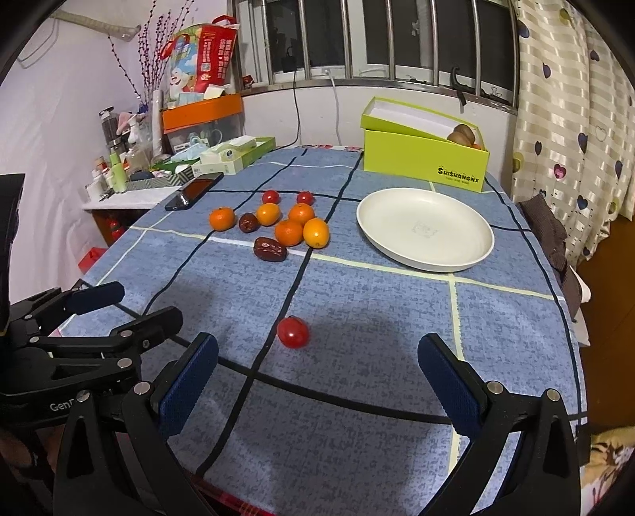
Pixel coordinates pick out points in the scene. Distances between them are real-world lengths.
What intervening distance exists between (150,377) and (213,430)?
0.286 feet

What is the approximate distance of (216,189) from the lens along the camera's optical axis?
48.1 centimetres

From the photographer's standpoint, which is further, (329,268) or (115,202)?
(115,202)

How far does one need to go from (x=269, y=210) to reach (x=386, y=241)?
167 mm

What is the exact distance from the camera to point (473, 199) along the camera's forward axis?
38.8 cm

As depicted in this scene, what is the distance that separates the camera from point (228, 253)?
305 mm

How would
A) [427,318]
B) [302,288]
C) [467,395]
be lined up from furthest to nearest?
[302,288] > [427,318] > [467,395]

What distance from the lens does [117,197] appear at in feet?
2.05

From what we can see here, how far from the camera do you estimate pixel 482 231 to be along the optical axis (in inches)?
11.09

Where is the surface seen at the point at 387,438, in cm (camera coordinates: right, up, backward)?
(5.0, -12.2, -13.6)

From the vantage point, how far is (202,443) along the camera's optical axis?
13.6cm

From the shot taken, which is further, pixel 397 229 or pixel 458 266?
pixel 397 229

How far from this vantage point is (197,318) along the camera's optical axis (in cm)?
22.8

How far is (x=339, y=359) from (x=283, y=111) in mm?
837

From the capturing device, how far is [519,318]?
191 millimetres

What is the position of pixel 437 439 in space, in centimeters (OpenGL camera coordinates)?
(8.8, -12.6, -12.8)

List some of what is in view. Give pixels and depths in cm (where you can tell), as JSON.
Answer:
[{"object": "lone red tomato", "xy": [293, 332], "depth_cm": 19.4}, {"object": "empty white plate", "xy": [468, 258]}]

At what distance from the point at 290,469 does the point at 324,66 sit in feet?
3.13
